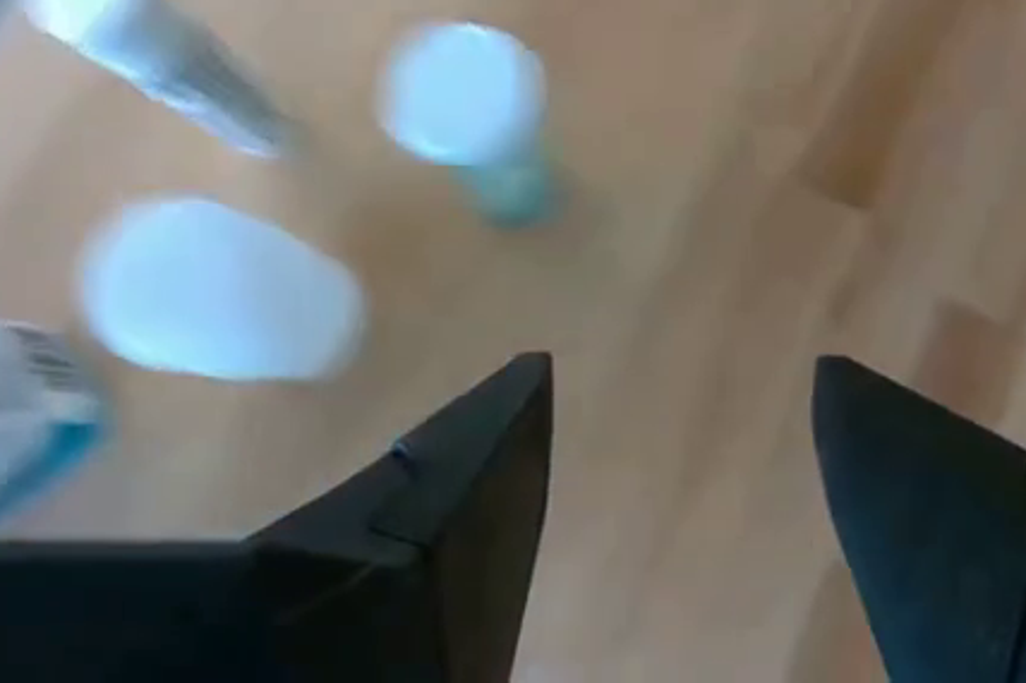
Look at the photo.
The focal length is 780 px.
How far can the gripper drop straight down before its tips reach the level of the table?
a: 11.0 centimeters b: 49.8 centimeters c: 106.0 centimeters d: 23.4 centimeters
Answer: d: 23.4 centimeters
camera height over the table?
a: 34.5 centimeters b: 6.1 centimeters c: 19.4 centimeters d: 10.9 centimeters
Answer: a: 34.5 centimeters
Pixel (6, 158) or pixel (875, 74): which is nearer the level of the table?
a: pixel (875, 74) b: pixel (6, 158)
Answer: a: pixel (875, 74)
